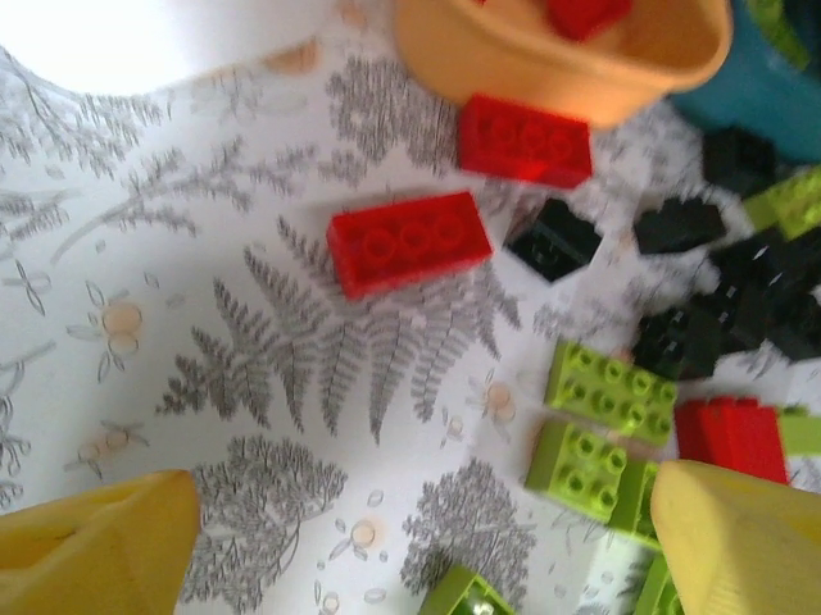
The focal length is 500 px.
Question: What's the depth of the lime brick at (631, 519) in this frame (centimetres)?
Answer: 21 cm.

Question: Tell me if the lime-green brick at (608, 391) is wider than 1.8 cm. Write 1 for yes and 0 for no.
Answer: 1

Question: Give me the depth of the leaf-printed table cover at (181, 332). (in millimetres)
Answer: 189 mm.

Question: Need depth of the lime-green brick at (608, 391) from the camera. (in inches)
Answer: 9 in.

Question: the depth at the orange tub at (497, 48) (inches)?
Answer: 8 in.

